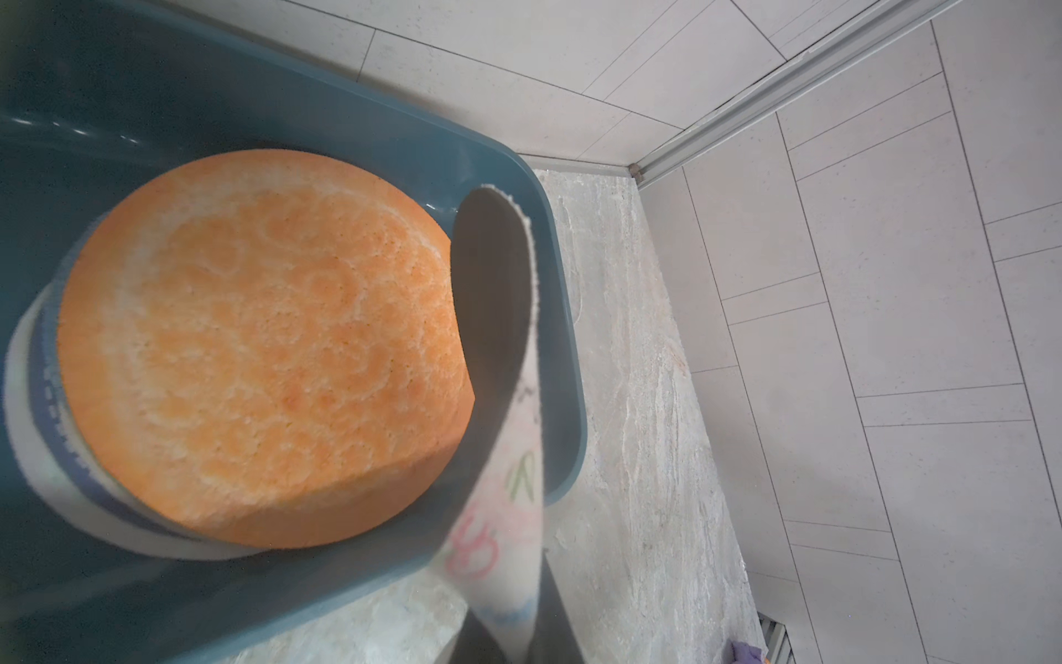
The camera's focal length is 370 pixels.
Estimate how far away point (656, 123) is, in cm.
46.4
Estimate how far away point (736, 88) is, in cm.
44.6
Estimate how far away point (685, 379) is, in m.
0.533
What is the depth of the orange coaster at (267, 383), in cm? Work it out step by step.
Actual span ≈ 20.6 cm
Edge pixels: (230, 153), (292, 547)
Apparent span = √((292 − 230)² + (547 − 153)²) = 399 px
Depth = focal length × actual span ÷ apparent span = 370 × 20.6 ÷ 399 = 19.1 cm
